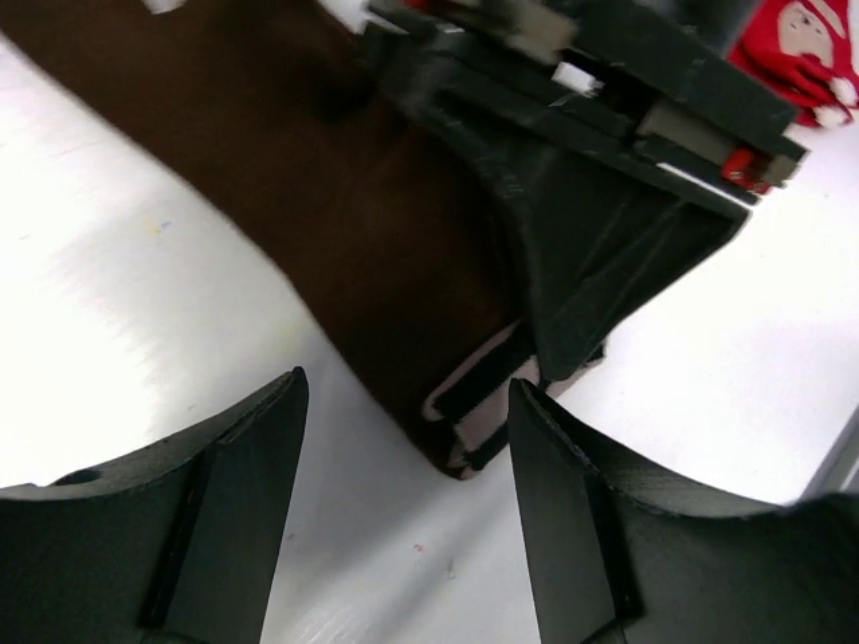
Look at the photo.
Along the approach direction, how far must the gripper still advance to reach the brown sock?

It's 7.8 cm.

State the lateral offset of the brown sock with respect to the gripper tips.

Roughly 5.1 cm left for the brown sock.

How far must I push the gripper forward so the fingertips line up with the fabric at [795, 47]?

Still 19.7 cm.

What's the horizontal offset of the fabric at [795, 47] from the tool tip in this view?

Probably 18.9 cm right.

